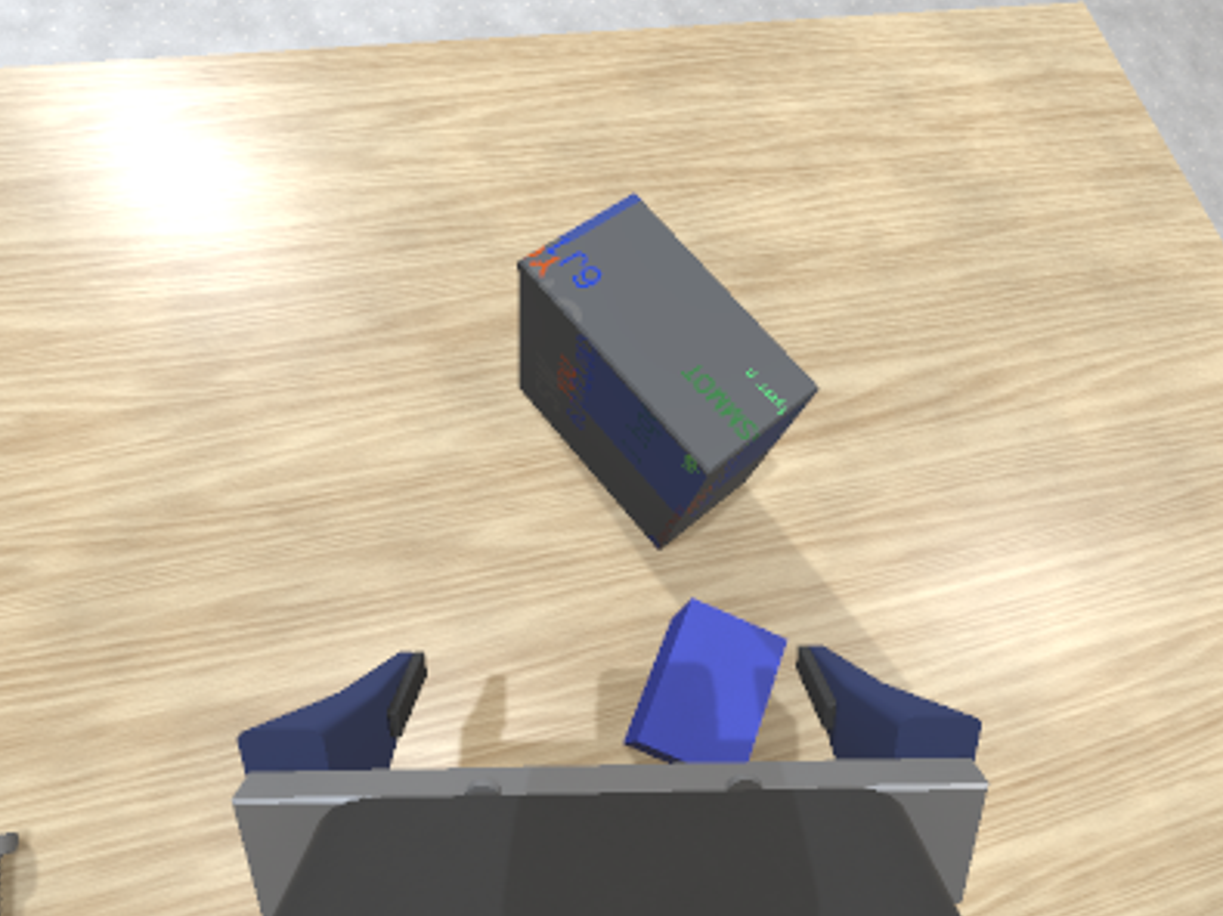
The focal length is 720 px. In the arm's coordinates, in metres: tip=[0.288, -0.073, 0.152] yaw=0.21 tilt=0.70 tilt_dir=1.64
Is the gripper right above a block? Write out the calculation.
Block: pixel (707, 688)
Going straight down, the gripper lands at: (577, 698)
Gap right in the picture ≈ 0.035 m
Gap up in the picture ≈ 0.000 m
Picture right, in the arm's axes = (cos(yaw), sin(yaw)) = (cos(0.21), sin(0.21)) = (0.978, 0.208)
Picture up, in the arm's axes = (-sin(yaw), cos(yaw)) = (-0.208, 0.978)
Move = gap right × picture right + gap up × picture up = 0.035 × (0.978, 0.208) + 0.000 × (-0.208, 0.978) = (0.034, 0.007) m
Target = tip + move = (0.288, -0.073) + (0.034, 0.007) = (0.322, -0.066) m
Distance to move = √(0.034² + 0.007²) = 0.035 m
Lined up (within 0.02 m)? 0.035 ≥ 0.02, so no
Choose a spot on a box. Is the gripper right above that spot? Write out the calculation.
Box: pixel (651, 366)
Going straight down, the gripper lands at: (577, 698)
Gap right in the picture ≈ 0.014 m
Gap up in the picture ≈ 0.080 m
Picture right, in the arm's axes = (cos(yaw), sin(yaw)) = (cos(0.21), sin(0.21)) = (0.978, 0.208)
Picture up, in the arm's axes = (-sin(yaw), cos(yaw)) = (-0.208, 0.978)
Move = gap right × picture right + gap up × picture up = 0.014 × (0.978, 0.208) + 0.080 × (-0.208, 0.978) = (-0.003, 0.081) m
Target = tip + move = (0.288, -0.073) + (-0.003, 0.081) = (0.285, 0.008) m
Distance to move = √((-0.003)² + 0.081²) = 0.081 m
Lined up (within 0.02 m)? 0.081 ≥ 0.02, so no
